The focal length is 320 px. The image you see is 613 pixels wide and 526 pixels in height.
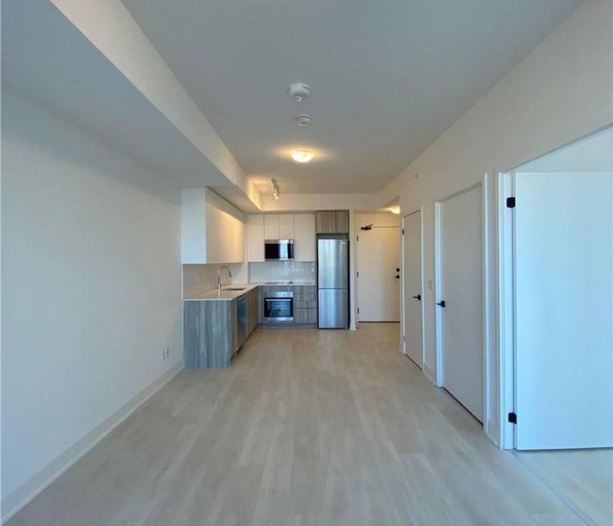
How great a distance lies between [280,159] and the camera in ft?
13.1

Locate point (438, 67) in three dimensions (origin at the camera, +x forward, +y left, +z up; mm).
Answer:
(2111, -860, 1271)

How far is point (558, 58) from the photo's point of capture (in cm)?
176

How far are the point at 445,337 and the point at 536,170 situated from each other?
1.77 meters

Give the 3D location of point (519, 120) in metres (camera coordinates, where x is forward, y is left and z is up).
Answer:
(2.08, -1.37, 0.91)

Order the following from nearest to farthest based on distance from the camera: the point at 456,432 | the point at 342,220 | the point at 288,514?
the point at 288,514
the point at 456,432
the point at 342,220

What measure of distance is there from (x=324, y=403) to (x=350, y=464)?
0.91 meters

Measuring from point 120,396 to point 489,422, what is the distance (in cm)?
296

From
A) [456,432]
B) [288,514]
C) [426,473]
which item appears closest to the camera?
[288,514]

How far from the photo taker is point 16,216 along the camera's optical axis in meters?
1.80

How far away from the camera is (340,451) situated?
2268 millimetres

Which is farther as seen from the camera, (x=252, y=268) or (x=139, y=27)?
(x=252, y=268)

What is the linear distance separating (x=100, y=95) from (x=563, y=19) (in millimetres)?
2508

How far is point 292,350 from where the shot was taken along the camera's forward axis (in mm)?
4832

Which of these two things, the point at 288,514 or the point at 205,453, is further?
the point at 205,453

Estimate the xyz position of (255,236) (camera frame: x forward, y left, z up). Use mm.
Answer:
(6656, 1053, 549)

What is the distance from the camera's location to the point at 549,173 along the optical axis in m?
2.21

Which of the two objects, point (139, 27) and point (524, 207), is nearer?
point (139, 27)

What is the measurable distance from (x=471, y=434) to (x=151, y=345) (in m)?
3.00

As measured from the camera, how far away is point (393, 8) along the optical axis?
160 centimetres

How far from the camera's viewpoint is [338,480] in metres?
1.96

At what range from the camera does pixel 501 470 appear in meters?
2.05

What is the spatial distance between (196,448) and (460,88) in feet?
10.6
